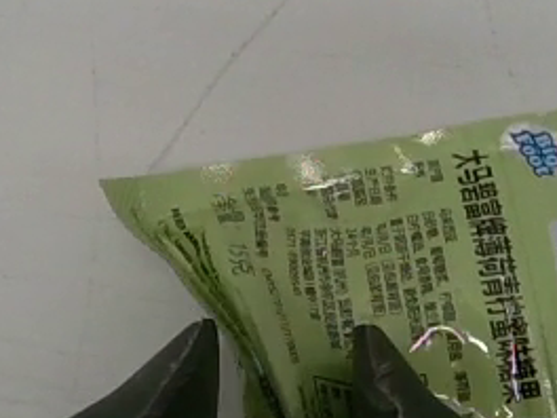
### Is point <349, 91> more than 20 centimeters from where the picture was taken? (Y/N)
N.

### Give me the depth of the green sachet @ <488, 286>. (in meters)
0.143 meters.

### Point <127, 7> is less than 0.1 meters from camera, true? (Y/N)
N.

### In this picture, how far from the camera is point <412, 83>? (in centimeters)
17.0 centimeters.

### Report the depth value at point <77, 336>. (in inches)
6.5 inches.

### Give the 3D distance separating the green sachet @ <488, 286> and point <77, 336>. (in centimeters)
8.1 centimeters.

